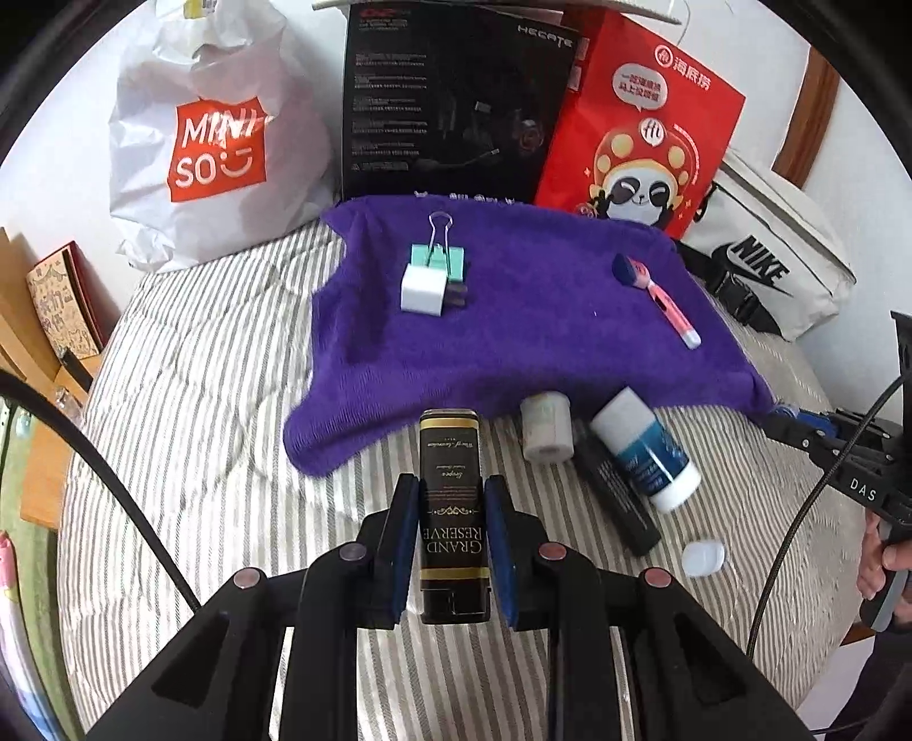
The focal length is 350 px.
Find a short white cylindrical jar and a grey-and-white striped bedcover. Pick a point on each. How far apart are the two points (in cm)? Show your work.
Short white cylindrical jar: at (546, 428), depth ≈ 18.0 cm
Grey-and-white striped bedcover: at (188, 399), depth ≈ 18.8 cm
Offset across the image ≈ 22.7 cm
Depth offset = 18.8 - 18.0 = 0.8 cm
Straight-line distance = sqrt(offset across the image^2 + depth offset^2) = sqrt(22.7^2 + 0.8^2) = 22.7 cm
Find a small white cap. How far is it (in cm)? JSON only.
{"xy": [704, 557], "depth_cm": 15.1}
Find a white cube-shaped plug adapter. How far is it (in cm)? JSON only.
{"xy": [423, 291], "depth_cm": 22.4}
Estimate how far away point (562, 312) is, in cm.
26.7
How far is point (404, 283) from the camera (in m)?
0.223
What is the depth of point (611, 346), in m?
0.253
